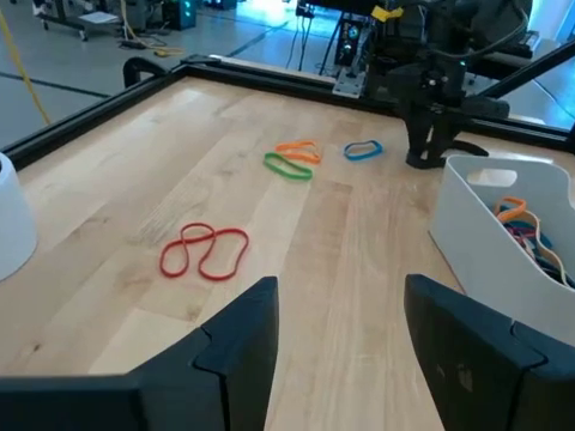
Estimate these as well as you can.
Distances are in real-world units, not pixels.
**Question:** Tell me how far it is between point x=92, y=90 and point x=418, y=84.
**Answer:** Approximately 2769 mm.

**Question:** What is the distance between the camera and point x=415, y=224?
**Answer:** Approximately 417 mm.

**Question:** Depth to point x=92, y=90, please.
**Answer:** Approximately 2698 mm.

